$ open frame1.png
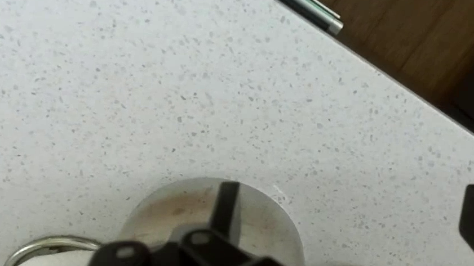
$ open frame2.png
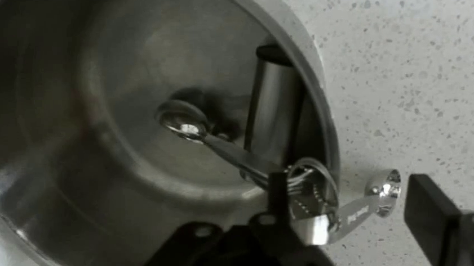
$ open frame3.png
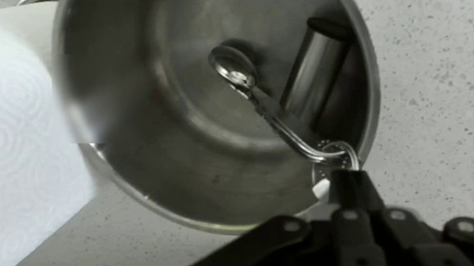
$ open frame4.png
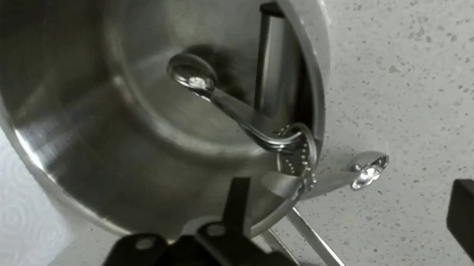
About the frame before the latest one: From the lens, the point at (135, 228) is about 16 inches away.
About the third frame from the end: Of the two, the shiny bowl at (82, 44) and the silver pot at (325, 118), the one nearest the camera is the silver pot.
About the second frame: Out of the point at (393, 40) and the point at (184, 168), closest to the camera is the point at (393, 40).
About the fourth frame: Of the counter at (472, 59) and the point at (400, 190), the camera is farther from the point at (400, 190).
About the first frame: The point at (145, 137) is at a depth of 13 inches.
